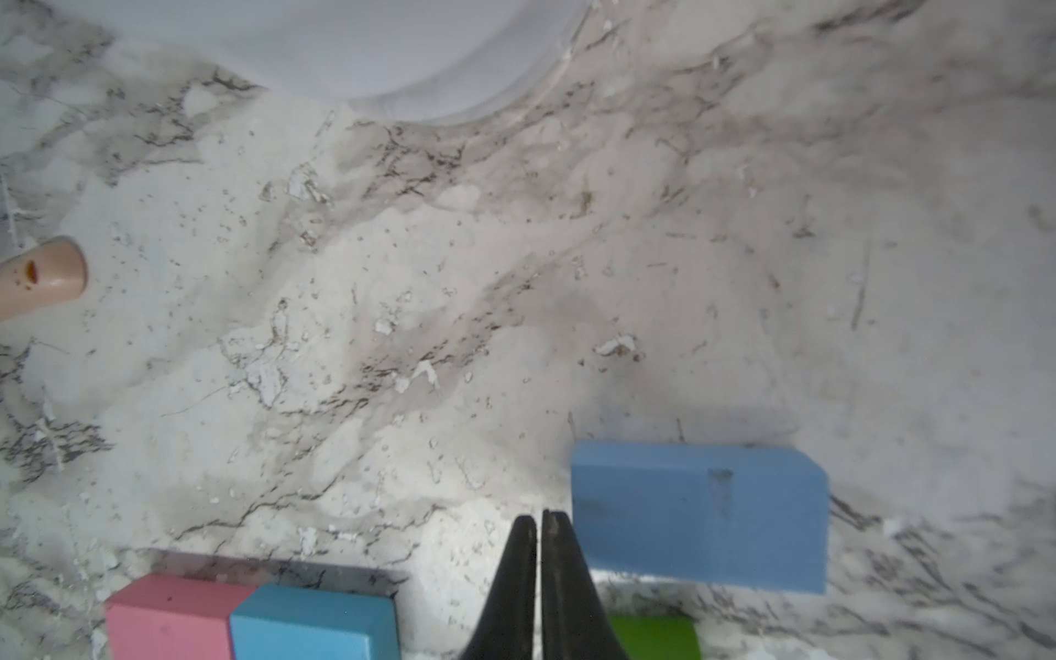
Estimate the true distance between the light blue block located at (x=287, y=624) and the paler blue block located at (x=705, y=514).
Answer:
Close to 13.9 cm.
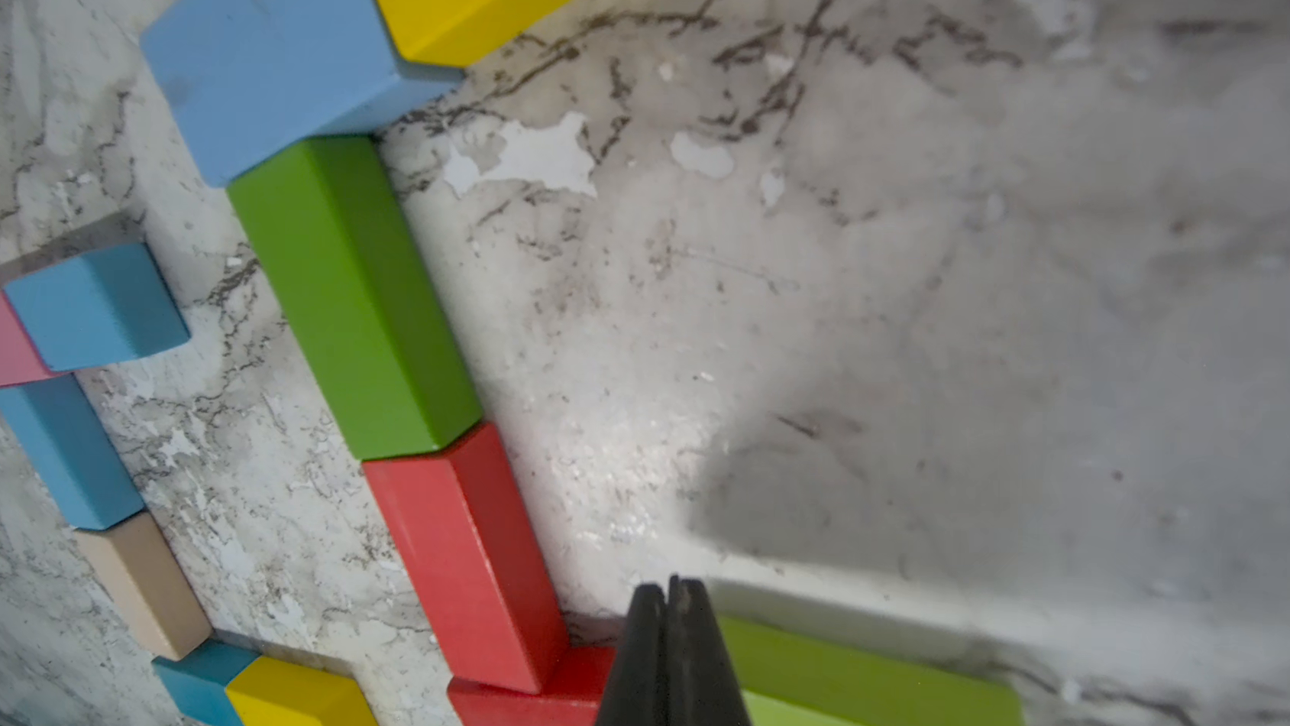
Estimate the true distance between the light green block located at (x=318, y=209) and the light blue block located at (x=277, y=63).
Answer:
Close to 2.3 cm.
